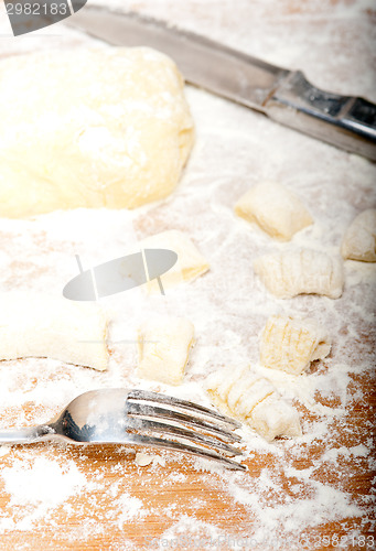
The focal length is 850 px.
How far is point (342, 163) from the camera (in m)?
0.39
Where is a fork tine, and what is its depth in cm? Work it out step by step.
Position in the image: (183, 449)
Edge pixels: (128, 435), (246, 467)
Span in pixels = √((246 - 128)² + (467 - 435)²) = 122 px
Actual span ≈ 4.0 cm
Depth = focal length · actual span / span in pixels = 850 · 4.0 / 122 = 27.9 cm
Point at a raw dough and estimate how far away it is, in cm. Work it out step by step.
Position in the image: (254, 402)
Edge pixels: (211, 375), (300, 433)
Span in pixels = √((300 - 211)² + (433 - 375)²) = 106 px
Actual span ≈ 3.7 cm
Depth = focal length · actual span / span in pixels = 850 · 3.7 / 106 = 29.7 cm
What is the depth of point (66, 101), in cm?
35.2
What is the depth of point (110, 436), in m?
0.28
